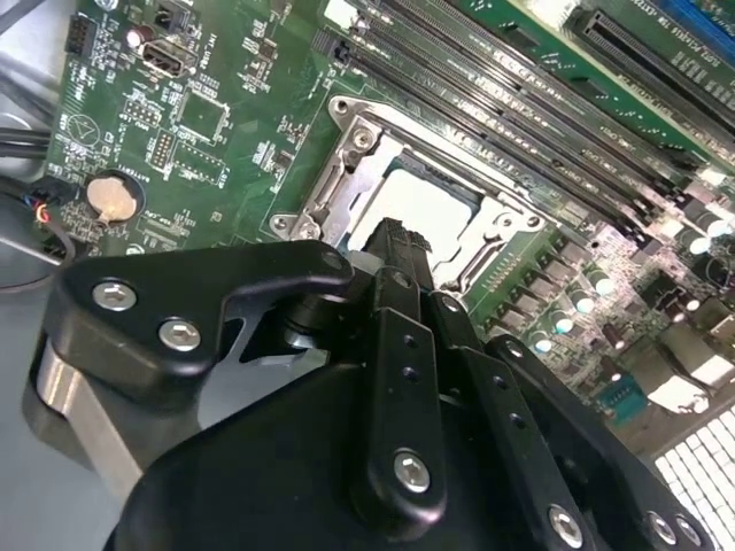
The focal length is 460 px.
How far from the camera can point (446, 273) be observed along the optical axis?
0.666 ft

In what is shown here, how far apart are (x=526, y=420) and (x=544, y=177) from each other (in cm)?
12.7

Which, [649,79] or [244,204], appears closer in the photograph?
[649,79]

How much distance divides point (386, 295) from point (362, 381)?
30 millimetres

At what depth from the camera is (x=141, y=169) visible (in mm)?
187

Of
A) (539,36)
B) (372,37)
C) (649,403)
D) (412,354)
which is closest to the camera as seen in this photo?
(412,354)

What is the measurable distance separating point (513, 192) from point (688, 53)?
7.5 centimetres

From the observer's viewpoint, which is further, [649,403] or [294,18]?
[649,403]

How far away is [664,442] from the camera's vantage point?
22.1 cm

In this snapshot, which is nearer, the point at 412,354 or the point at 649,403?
the point at 412,354

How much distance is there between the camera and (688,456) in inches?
8.22

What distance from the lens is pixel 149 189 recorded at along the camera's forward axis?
0.629ft

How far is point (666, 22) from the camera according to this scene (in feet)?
0.512

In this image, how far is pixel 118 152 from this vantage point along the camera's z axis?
183 millimetres

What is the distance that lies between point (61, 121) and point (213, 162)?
6.0 cm

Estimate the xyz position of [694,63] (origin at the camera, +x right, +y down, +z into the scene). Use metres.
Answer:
(0.119, -0.076, 0.163)

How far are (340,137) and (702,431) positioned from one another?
0.690ft

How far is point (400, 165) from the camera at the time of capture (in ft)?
0.586

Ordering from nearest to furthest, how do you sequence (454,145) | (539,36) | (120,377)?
(120,377)
(539,36)
(454,145)

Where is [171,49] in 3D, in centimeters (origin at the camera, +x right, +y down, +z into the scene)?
(-6.6, -7.7, 15.5)

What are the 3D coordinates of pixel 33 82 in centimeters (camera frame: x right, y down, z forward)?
(-13.5, -7.8, 18.3)

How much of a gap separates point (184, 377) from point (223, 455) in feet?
0.042

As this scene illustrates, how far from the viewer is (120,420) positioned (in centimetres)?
6.4
